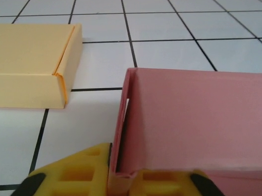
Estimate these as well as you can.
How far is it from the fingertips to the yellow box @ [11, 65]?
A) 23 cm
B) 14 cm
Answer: B
